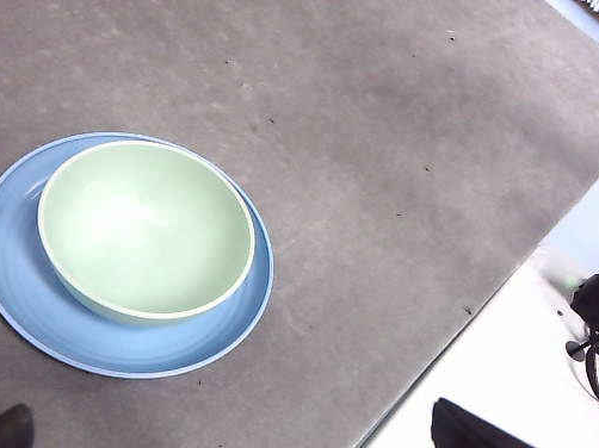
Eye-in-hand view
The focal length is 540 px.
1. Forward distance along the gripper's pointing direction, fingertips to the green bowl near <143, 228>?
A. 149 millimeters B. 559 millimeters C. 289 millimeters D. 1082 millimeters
C.
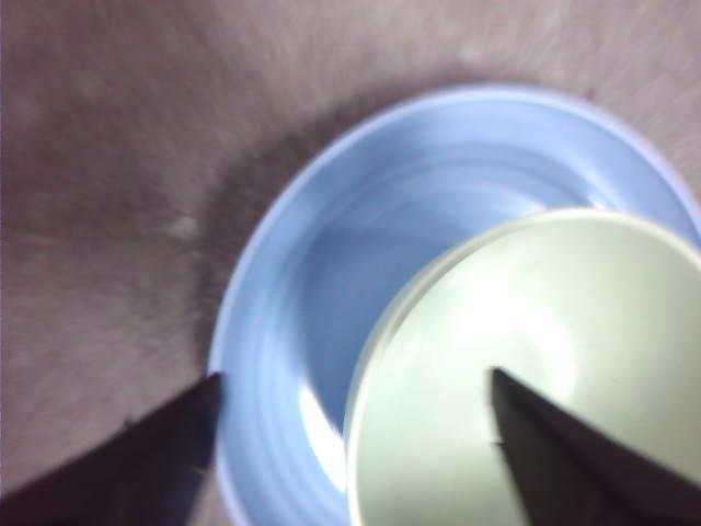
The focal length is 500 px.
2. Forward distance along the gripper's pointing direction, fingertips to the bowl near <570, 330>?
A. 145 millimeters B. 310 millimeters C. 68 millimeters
C.
